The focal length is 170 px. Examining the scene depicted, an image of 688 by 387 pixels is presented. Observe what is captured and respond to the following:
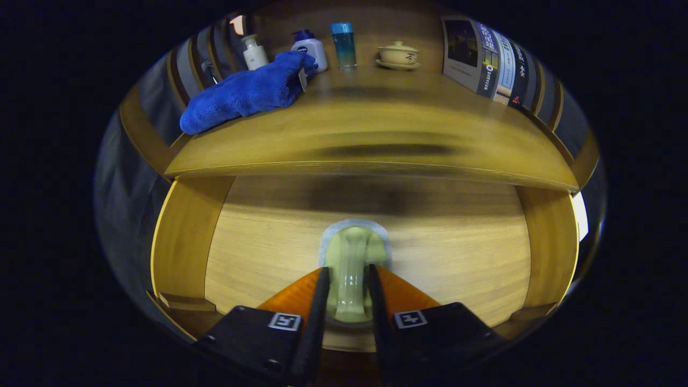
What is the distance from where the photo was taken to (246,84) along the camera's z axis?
129 mm

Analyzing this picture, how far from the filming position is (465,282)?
0.13 m

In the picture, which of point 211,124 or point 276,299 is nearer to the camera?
point 276,299

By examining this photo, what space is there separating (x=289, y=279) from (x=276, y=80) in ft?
0.82

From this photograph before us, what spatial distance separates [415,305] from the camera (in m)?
0.07

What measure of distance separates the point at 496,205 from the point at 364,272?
0.21m

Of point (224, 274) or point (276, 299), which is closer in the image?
point (276, 299)

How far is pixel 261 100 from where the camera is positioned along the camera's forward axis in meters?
0.15

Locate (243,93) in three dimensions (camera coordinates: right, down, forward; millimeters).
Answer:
(-121, -134, 135)

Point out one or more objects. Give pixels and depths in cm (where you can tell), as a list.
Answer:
- open light-wood drawer (457, 252)
- wide honey-coloured wooden countertop (376, 140)
- rumpled blue plush towel (244, 91): 13.3 cm

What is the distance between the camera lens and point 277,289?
151 mm

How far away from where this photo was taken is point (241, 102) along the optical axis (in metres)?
0.14

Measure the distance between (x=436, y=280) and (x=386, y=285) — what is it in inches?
3.51

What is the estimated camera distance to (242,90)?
131 mm

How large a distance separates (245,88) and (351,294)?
255 millimetres

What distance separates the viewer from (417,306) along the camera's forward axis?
0.07 meters

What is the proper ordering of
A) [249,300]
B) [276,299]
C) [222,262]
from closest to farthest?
[276,299]
[249,300]
[222,262]

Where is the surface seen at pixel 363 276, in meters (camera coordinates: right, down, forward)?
(0.011, 0.071, 0.118)
